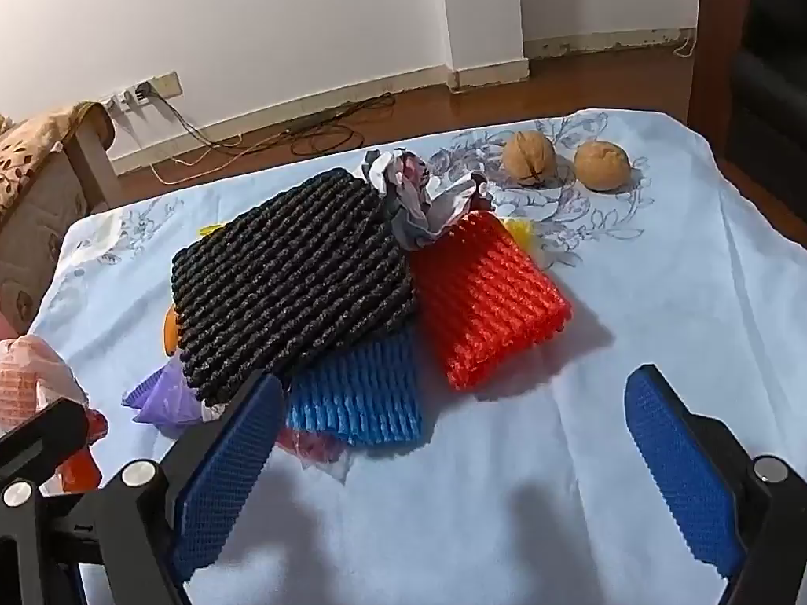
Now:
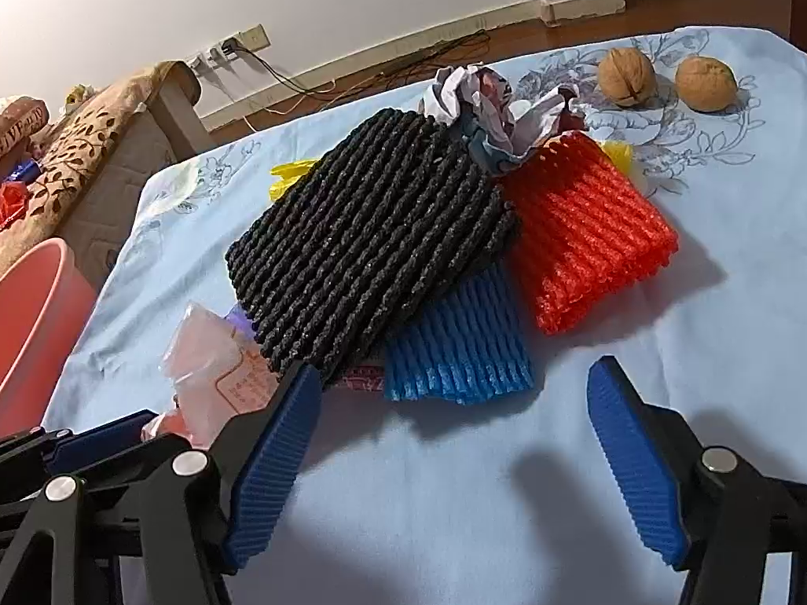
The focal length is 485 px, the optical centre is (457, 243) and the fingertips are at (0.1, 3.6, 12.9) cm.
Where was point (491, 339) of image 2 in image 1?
[387, 394]
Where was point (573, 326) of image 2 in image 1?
[479, 383]
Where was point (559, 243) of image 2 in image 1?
[466, 311]
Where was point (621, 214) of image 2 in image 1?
[522, 287]
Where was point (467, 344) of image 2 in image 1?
[365, 395]
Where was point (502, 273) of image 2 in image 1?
[409, 337]
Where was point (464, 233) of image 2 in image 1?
[378, 298]
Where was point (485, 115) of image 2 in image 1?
[406, 196]
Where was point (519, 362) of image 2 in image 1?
[409, 416]
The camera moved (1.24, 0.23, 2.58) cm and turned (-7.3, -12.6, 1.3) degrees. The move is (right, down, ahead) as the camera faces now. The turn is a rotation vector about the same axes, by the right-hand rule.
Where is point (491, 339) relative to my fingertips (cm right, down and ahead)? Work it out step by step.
Match in image 1: (387, 394)
Lens distortion: too large to triangulate
Depth ~ 17.1 cm
Right of the camera = (x - centre x) * depth / focal length = (491 - 457) * 17.1 / 485 = 1.2 cm
Down from the camera = (y - centre y) * depth / focal length = (339 - 243) * 17.1 / 485 = 3.4 cm
Offset = (right, down, depth) - fingertips = (1.2, 3.4, 17.1) - (0.1, 3.6, 12.9) = (1.1, -0.2, 4.2) cm
Is that point where the fingertips would close? no
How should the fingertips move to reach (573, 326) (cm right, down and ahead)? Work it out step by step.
Match in image 1: (479, 383)
Lens distortion: too large to triangulate
Depth ~ 17.1 cm
Right of the camera = (x - centre x) * depth / focal length = (573 - 457) * 17.1 / 485 = 4.1 cm
Down from the camera = (y - centre y) * depth / focal length = (326 - 243) * 17.1 / 485 = 2.9 cm
Offset = (right, down, depth) - fingertips = (4.1, 2.9, 17.1) - (0.1, 3.6, 12.9) = (4.0, -0.7, 4.2) cm
Is that point where the fingertips would close? no
